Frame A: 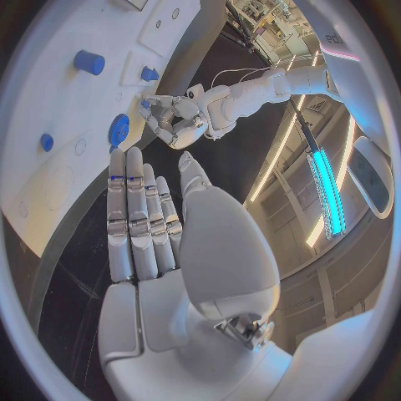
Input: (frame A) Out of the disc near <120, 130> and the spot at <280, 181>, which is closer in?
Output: the disc near <120, 130>
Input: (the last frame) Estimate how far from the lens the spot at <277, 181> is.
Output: about 2289 mm
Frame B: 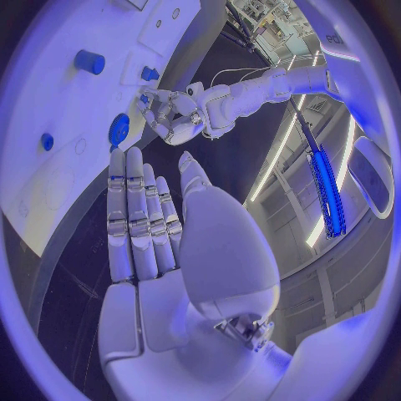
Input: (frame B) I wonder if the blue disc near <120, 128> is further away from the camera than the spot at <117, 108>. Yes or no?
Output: yes
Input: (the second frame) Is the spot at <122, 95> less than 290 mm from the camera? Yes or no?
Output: yes
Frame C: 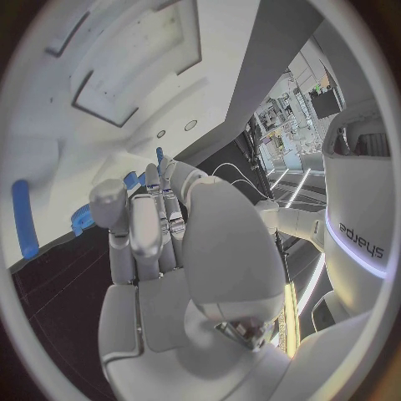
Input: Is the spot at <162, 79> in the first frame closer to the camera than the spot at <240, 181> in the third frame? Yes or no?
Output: yes
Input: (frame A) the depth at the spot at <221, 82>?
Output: about 515 mm
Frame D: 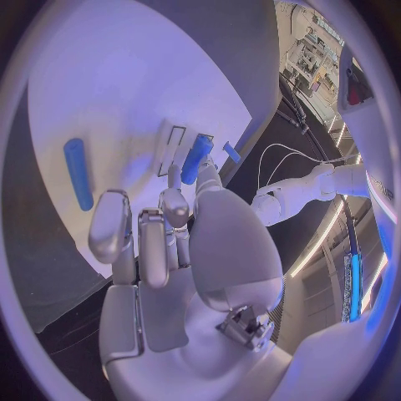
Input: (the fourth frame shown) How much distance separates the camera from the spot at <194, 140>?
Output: about 131 mm
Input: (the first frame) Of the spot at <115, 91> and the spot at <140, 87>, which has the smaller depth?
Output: the spot at <115, 91>
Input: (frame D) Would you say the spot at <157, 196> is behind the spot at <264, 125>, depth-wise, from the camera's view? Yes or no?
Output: no
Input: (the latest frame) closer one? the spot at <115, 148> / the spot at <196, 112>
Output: the spot at <115, 148>
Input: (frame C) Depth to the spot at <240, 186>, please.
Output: about 657 mm
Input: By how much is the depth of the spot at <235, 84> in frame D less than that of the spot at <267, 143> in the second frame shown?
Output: 826 mm
